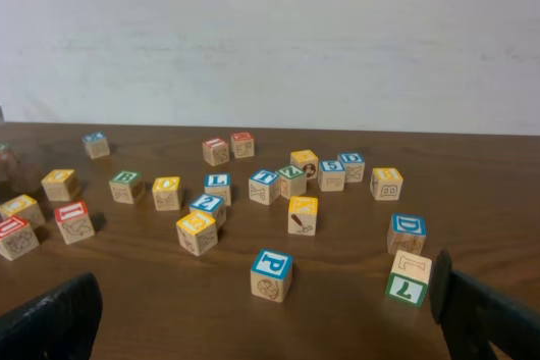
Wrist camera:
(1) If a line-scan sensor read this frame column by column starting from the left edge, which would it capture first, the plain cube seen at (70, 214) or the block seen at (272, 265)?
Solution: The plain cube
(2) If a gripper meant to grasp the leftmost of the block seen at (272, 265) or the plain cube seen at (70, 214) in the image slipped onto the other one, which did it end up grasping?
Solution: The block
